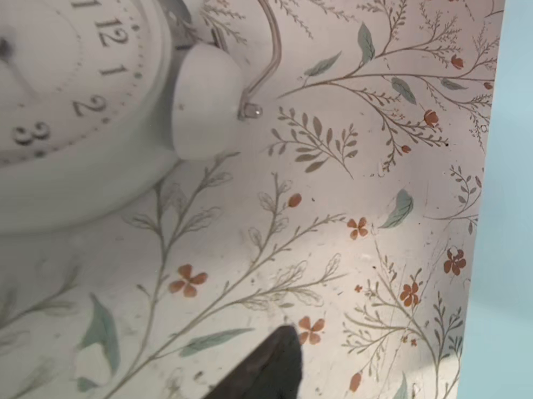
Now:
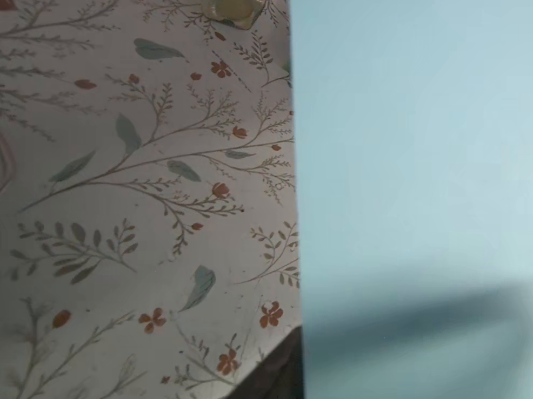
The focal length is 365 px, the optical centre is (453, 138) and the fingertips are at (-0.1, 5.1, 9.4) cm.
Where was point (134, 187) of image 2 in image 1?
[363, 96]
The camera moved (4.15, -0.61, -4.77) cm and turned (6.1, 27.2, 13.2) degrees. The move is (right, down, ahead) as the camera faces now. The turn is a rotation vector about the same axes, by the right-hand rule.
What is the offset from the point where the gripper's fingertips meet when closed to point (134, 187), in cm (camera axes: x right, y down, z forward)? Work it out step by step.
Match in image 1: (363, 96)
Lens distortion: small
Without the rotation = (363, 96) rotated by (-6.1, -27.2, -13.2) degrees = (132, 181)
Shift in y = 181 - 187 = -6 px, too small to triangulate
Depth ≈ 23.7 cm
Right of the camera ≈ -20.8 cm
Down from the camera ≈ 3.0 cm
From the fingertips = (right, down, depth) - fingertips = (-20.8, 3.0, 23.7) - (-0.1, 5.1, 9.4) = (-20.7, -2.1, 14.3) cm
Between the fingers? no
